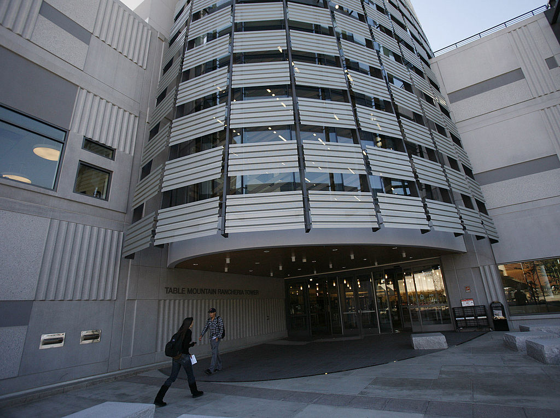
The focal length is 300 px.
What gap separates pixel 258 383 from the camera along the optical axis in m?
7.20

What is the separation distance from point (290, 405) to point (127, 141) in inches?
411

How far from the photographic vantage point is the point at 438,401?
4801mm

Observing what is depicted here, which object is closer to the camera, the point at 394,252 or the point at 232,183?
the point at 232,183

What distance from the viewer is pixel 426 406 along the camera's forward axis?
464 cm

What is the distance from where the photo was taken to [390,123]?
11.2m

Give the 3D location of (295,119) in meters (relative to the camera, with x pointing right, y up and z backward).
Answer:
(0.49, 2.80, -9.46)

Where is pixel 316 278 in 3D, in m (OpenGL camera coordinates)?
(2.16, -4.09, -17.56)

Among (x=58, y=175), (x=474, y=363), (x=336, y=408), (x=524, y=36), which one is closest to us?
(x=336, y=408)

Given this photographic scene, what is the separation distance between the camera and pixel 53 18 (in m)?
10.1

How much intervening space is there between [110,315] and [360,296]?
38.9ft

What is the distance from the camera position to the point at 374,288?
15.9 m

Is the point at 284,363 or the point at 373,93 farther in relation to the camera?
the point at 373,93

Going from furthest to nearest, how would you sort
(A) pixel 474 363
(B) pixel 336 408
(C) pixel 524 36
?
1. (C) pixel 524 36
2. (A) pixel 474 363
3. (B) pixel 336 408

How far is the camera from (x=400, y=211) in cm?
918

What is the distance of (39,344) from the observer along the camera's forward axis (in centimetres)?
789

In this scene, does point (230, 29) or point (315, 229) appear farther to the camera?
point (230, 29)

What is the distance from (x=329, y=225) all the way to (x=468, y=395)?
14.7 ft

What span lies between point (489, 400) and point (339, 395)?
2.38 metres

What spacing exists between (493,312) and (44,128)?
17.8 m

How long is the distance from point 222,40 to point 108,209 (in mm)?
7330

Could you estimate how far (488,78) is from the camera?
618 inches

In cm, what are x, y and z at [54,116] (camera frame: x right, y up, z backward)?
(-699, 287, -934)
